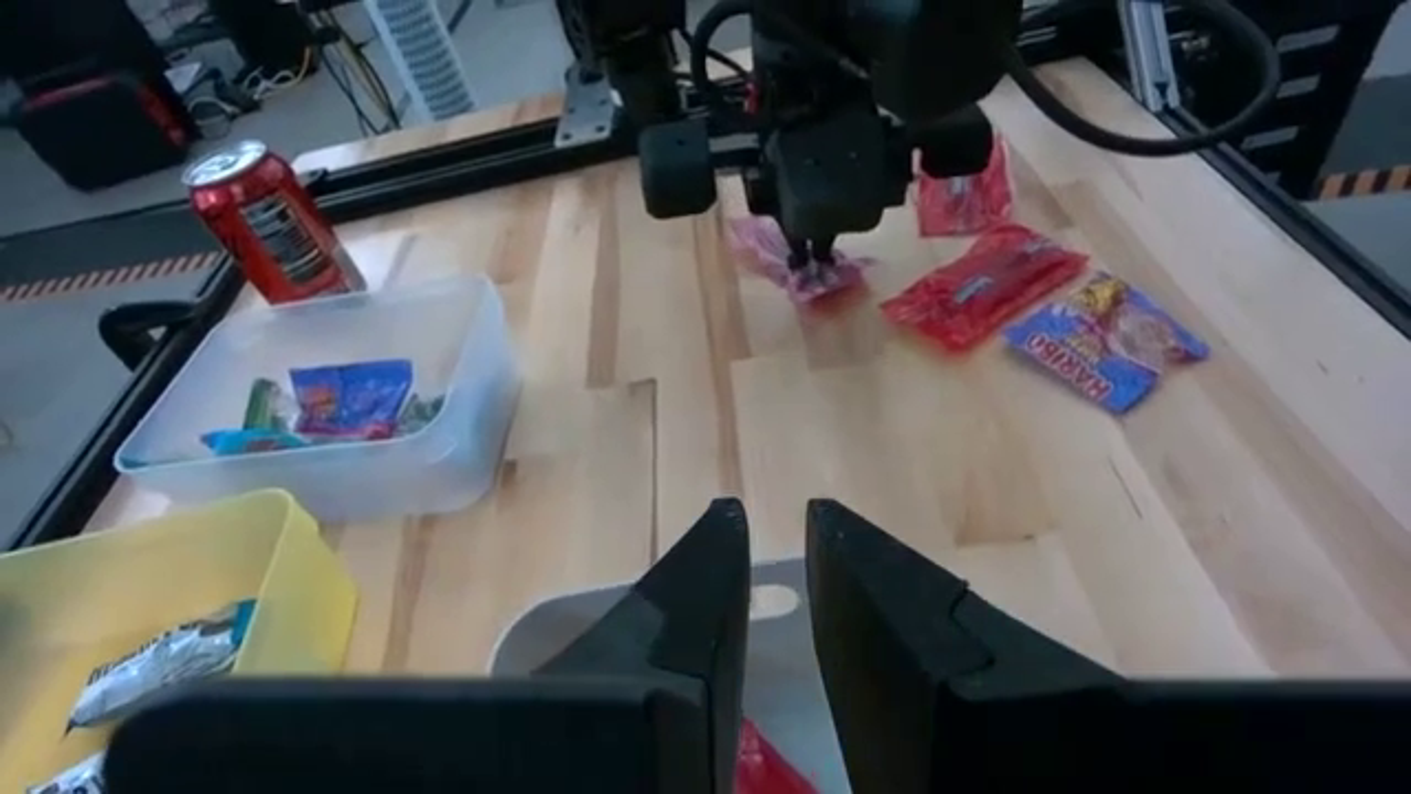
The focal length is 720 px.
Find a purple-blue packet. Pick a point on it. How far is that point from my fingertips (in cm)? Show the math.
Where the fingertips would meet: pixel (778, 529), depth ≈ 11.0 cm
Purple-blue packet: pixel (1105, 338), depth ≈ 36.2 cm
Ahead = object depth - fingertip depth = 36.2 - 11.0 = 25.2 cm
Right of the fingertips ≈ 19.0 cm
Down from the fingertips ≈ -5.2 cm
Total distance = sqrt(ahead^2 + right^2 + down^2) = sqrt(25.2^2 + 19.0^2 + (-5.2)^2) = 32.0 cm
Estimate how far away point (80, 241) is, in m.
2.988
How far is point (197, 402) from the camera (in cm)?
41.2
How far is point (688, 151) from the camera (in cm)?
38.4
